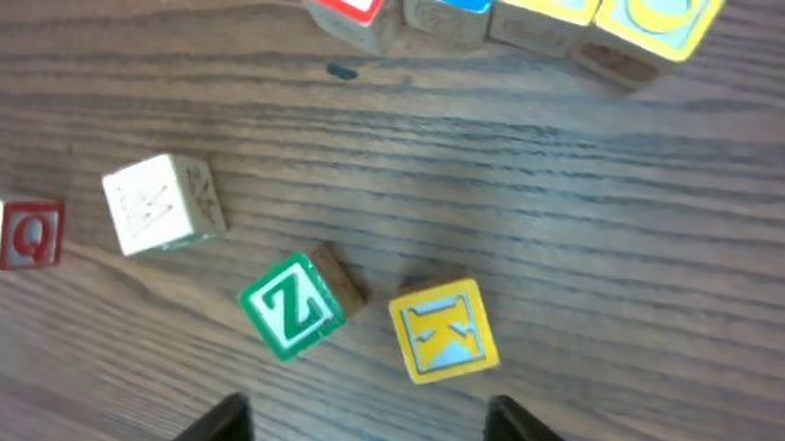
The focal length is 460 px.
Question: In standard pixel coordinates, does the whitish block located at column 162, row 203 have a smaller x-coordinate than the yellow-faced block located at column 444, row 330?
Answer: yes

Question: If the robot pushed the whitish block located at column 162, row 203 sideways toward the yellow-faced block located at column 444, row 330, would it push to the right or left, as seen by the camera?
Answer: right

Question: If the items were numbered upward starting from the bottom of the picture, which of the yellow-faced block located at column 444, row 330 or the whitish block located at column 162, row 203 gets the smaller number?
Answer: the yellow-faced block

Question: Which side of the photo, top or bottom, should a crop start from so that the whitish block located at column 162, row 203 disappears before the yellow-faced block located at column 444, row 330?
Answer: top

